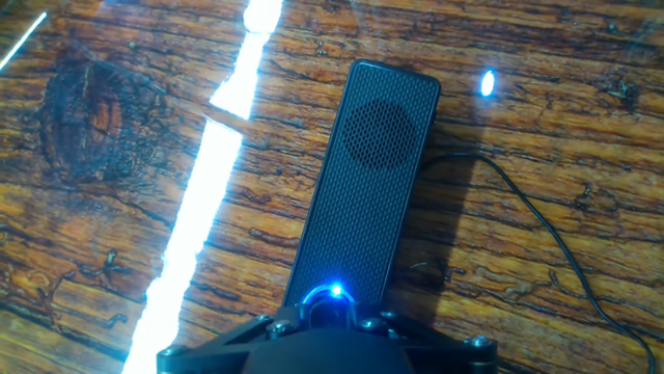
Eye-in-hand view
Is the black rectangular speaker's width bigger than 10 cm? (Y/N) N
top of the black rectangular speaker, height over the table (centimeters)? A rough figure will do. about 6 cm
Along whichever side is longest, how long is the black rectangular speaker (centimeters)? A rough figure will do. about 14 cm
